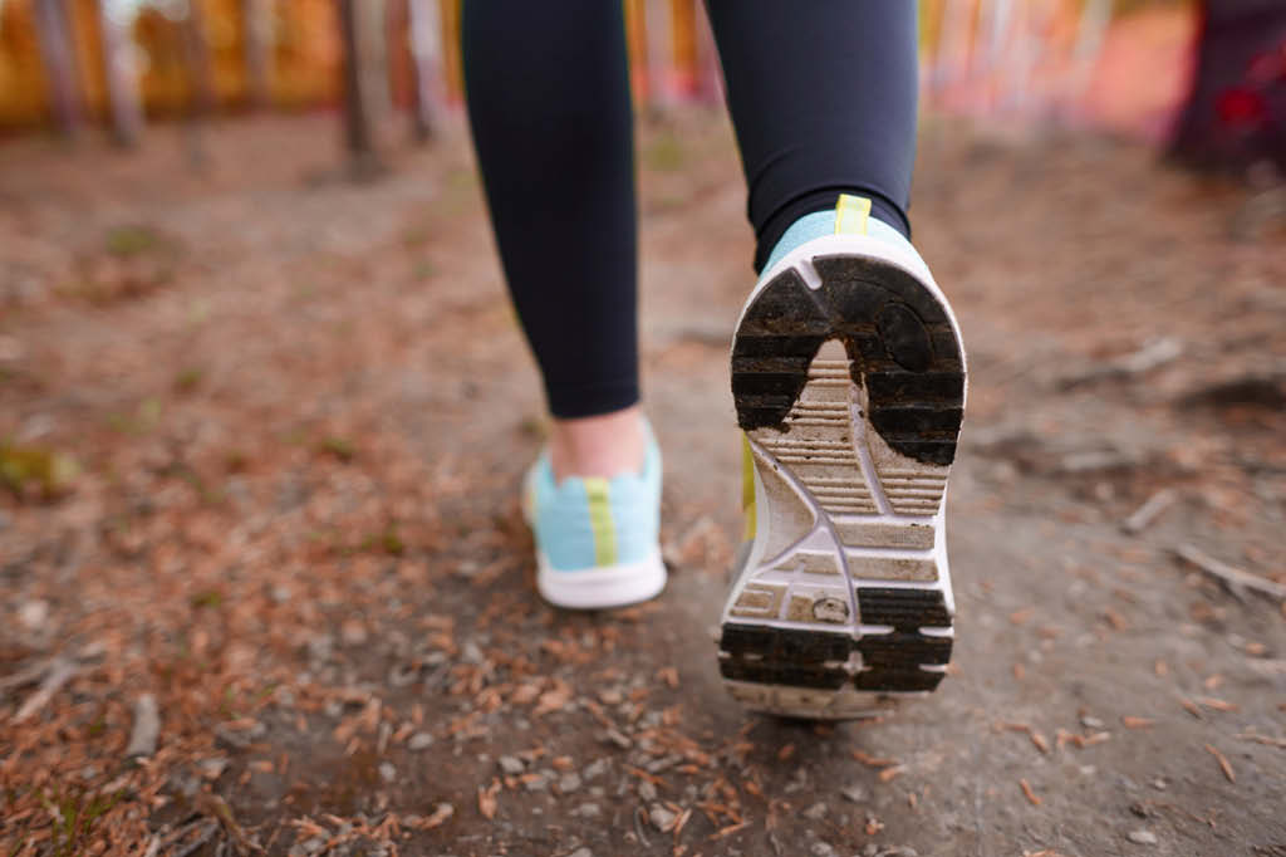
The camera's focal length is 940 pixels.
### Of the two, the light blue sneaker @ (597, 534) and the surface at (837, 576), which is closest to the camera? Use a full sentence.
From the camera's viewpoint, the closer of the light blue sneaker @ (597, 534) and the surface at (837, 576) is the surface at (837, 576).

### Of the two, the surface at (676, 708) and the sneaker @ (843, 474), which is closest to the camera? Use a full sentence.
From the camera's viewpoint, the closer of the surface at (676, 708) and the sneaker @ (843, 474) is the sneaker @ (843, 474).

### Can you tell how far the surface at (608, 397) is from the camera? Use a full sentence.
Seen from the camera, the surface at (608, 397) lies at a depth of 54.7 cm.

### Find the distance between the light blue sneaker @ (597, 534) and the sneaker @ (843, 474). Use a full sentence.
The sneaker @ (843, 474) lies at a distance from the light blue sneaker @ (597, 534) of about 21.6 cm.

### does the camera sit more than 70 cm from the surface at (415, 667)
nope

